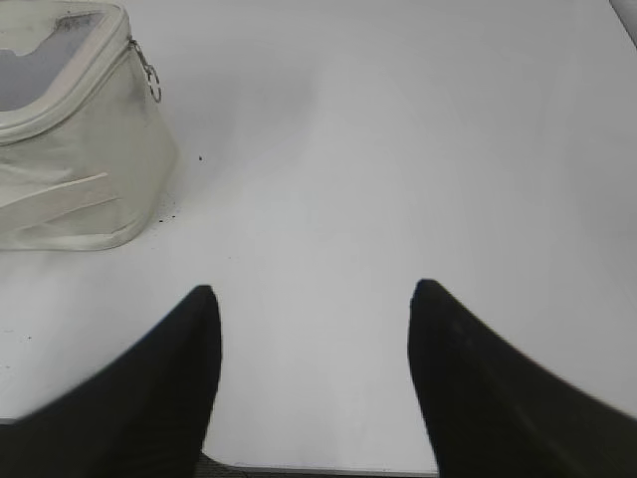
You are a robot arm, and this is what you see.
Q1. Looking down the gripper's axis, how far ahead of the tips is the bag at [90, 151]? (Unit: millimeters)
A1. approximately 207 mm

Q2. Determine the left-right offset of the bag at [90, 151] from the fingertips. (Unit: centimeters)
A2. 14.0 cm to the left

